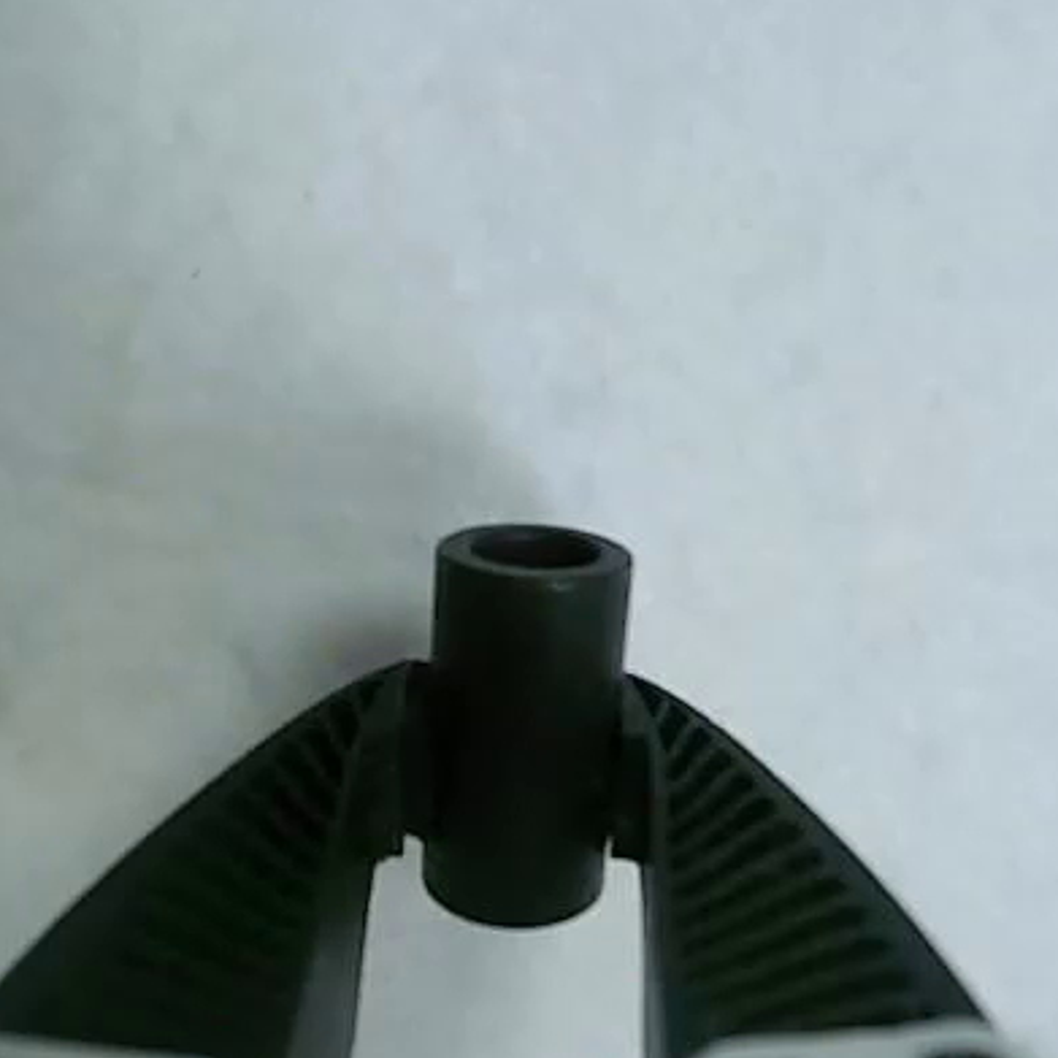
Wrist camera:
> How far should the jaws open to grab the black sleeve?
19 mm.
> I need the length of the black sleeve.
a. 64 mm
b. 27 mm
c. 41 mm
c
